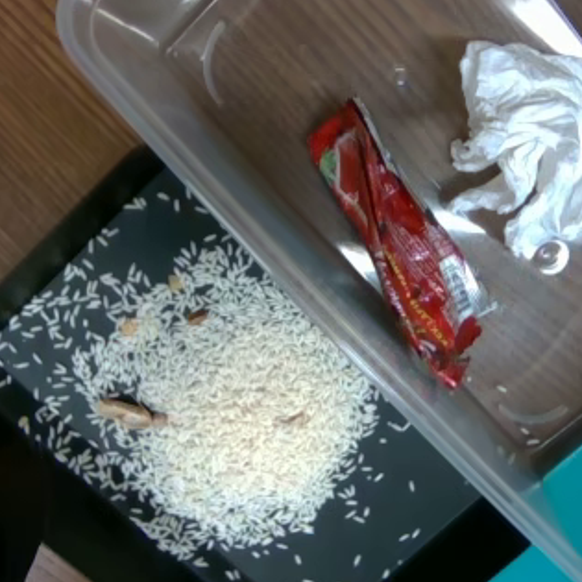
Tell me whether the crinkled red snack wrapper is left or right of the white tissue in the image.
left
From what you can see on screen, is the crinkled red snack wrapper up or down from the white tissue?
down
